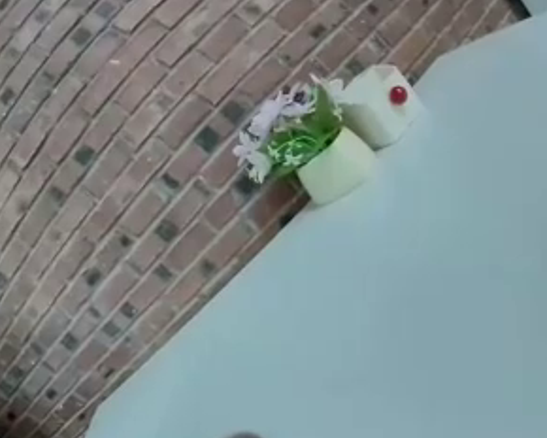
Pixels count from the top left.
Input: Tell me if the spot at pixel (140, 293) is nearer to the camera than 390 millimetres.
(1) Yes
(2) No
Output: 2
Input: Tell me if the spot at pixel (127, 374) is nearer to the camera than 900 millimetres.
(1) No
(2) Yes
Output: 2
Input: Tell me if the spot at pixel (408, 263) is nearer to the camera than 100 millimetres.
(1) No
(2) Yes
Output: 1
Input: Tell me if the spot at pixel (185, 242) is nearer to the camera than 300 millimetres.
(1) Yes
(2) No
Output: 2
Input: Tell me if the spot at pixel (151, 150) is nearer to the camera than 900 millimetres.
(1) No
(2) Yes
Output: 2
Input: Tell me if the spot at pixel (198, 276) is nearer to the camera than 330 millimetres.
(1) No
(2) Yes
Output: 1
